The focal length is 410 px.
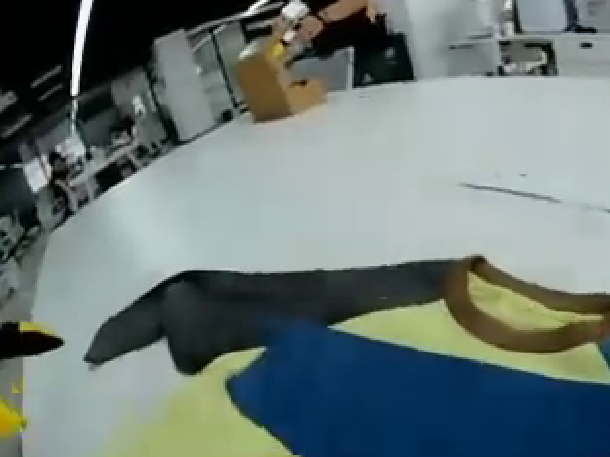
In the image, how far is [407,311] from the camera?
28.1 centimetres

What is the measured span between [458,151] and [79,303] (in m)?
0.623

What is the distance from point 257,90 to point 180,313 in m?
1.062

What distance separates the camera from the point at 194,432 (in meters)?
0.257

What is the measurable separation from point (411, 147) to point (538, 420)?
505 mm

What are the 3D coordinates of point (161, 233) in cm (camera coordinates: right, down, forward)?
(-25.7, 0.3, 70.4)

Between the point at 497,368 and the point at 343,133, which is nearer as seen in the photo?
the point at 497,368

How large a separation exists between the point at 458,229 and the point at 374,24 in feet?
4.542

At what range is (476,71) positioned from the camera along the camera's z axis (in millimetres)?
2518

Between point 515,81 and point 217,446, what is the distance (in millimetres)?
971

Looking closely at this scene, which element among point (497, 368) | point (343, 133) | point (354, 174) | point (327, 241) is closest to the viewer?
point (497, 368)

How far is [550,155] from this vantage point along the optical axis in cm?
43.5

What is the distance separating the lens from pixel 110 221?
1.020 meters

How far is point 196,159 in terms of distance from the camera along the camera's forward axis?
1247 mm

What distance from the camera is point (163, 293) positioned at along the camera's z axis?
0.462 metres

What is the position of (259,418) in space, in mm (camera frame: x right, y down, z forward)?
(-35, 117, 243)

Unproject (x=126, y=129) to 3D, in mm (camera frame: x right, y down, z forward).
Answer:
(-2512, -1346, 5199)

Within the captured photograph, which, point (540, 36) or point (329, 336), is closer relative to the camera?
point (329, 336)

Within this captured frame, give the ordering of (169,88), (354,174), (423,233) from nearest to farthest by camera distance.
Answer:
1. (423,233)
2. (354,174)
3. (169,88)

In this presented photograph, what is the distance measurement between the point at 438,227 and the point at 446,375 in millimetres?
186

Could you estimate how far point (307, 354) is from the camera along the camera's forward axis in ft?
0.912

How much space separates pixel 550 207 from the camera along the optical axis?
1.100 ft
